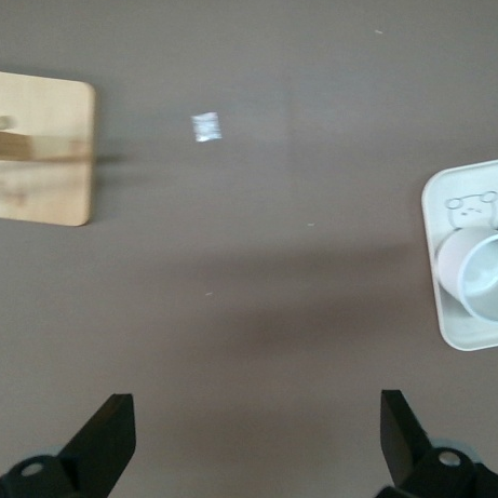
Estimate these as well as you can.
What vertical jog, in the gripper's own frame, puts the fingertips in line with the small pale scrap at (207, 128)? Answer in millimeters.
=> 164 millimeters up
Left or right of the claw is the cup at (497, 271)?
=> right
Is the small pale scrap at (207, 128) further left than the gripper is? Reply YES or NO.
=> YES
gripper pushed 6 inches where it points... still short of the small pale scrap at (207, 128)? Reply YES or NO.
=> YES
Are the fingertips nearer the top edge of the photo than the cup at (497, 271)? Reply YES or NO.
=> NO
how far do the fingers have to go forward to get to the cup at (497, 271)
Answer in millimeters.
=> 335 millimeters
